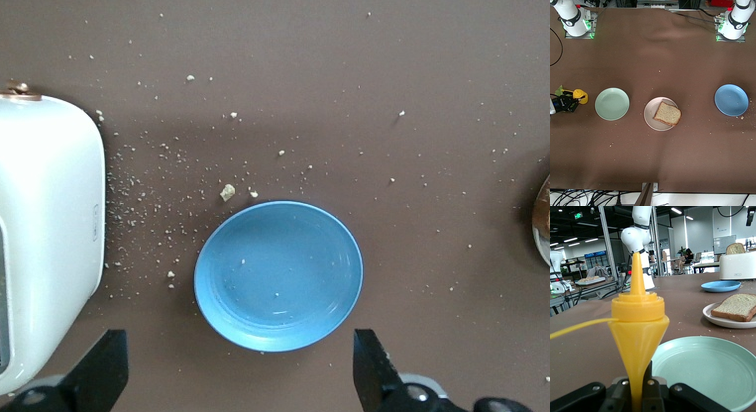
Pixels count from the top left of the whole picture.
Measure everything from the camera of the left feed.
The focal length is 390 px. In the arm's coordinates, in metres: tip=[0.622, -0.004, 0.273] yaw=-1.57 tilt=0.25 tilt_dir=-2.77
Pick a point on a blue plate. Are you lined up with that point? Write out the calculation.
Blue plate: pixel (279, 273)
Going straight down, the gripper lands at: (233, 170)
Gap right in the picture ≈ 0.050 m
Gap up in the picture ≈ -0.130 m
Picture right, in the arm's axes = (cos(yaw), sin(yaw)) = (cos(-1.57), sin(-1.57)) = (0.001, -1.000)
Picture up, in the arm's axes = (-sin(yaw), cos(yaw)) = (1.000, 0.001)
Move = gap right × picture right + gap up × picture up = 0.050 × (0.001, -1.000) + (-0.130) × (1.000, 0.001) = (-0.130, -0.050) m
Goal = tip + move = (0.622, -0.004) + (-0.130, -0.050) = (0.492, -0.054) m
Length of the move = √((-0.130)² + (-0.050)²) = 0.139 m
Lined up (within 0.02 m)? 0.139 ≥ 0.02, so no
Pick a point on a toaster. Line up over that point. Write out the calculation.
Toaster: pixel (20, 247)
Going straight down, the gripper lands at: (233, 170)
Gap right in the picture ≈ -0.150 m
Gap up in the picture ≈ -0.005 m
Picture right, in the arm's axes = (cos(yaw), sin(yaw)) = (cos(-1.57), sin(-1.57)) = (0.001, -1.000)
Picture up, in the arm's axes = (-sin(yaw), cos(yaw)) = (1.000, 0.001)
Move = gap right × picture right + gap up × picture up = -0.150 × (0.001, -1.000) + (-0.005) × (1.000, 0.001) = (-0.005, 0.150) m
Goal = tip + move = (0.622, -0.004) + (-0.005, 0.150) = (0.617, 0.146) m
Length of the move = √((-0.005)² + 0.150²) = 0.150 m
Lined up before the move (within 0.02 m)? 0.150 ≥ 0.02, so no
